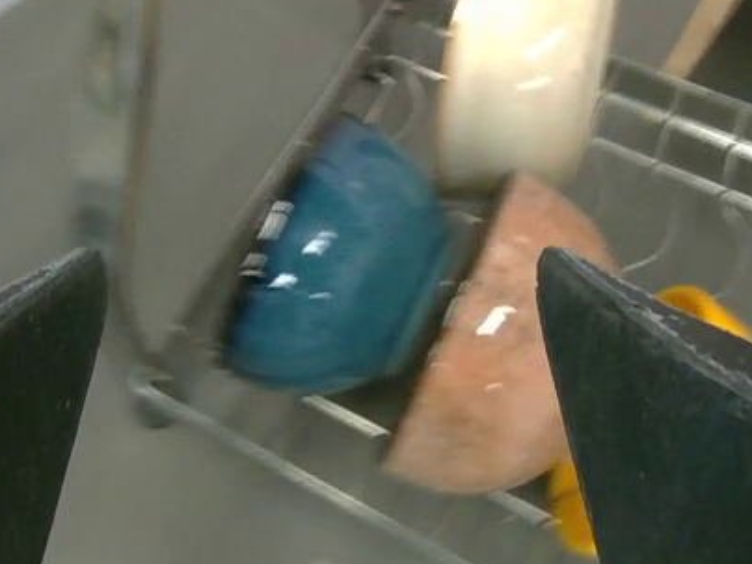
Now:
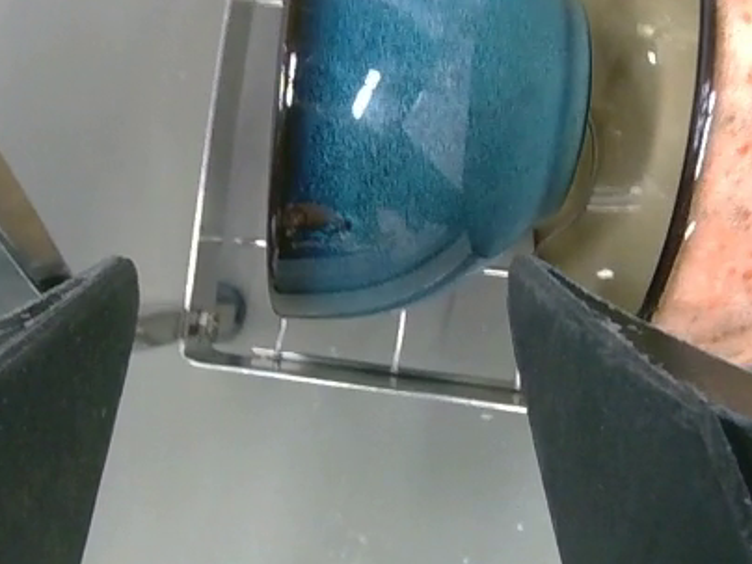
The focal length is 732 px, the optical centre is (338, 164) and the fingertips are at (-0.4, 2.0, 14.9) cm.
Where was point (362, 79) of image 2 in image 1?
[316, 233]
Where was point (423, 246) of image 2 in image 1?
[314, 345]
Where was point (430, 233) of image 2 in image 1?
[320, 337]
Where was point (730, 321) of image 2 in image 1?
[452, 431]
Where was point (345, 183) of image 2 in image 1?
[282, 288]
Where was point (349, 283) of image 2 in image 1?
[265, 350]
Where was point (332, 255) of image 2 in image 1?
[261, 327]
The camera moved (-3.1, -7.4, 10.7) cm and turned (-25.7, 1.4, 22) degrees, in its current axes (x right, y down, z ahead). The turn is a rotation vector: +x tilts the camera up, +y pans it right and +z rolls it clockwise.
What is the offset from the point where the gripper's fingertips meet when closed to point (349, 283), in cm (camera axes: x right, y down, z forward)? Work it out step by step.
In image 1: (265, 350)
Lens distortion: small
Without the rotation = (265, 350) rotated by (25.7, -1.4, -22) degrees = (260, 41)
Disparity in y = 41 - 283 = -242 px
Pixels from centre = 41 - 164 = -123 px
Depth = (focal length × move down - pixels from centre × move ahead) / disparity = (732 × (-7.4) - (-123) × 10.7) / (-242) = (-5416.8 - (-1316.1)) / (-242) = -4100.7 / (-242) = 16.9 cm
Right of the camera = (x - centre x) × depth / focal length = (349 - 338) × 16.9 / 732 = 0.3 cm
Down from the camera = (y - centre y) × depth / focal length = (283 - 164) × 16.9 / 732 = 2.7 cm
Offset = (right, down, depth) - fingertips = (0.3, 2.7, 16.9) - (-0.4, 2.0, 14.9) = (0.7, 0.7, 2.0) cm
Is that point where the fingertips would close? no
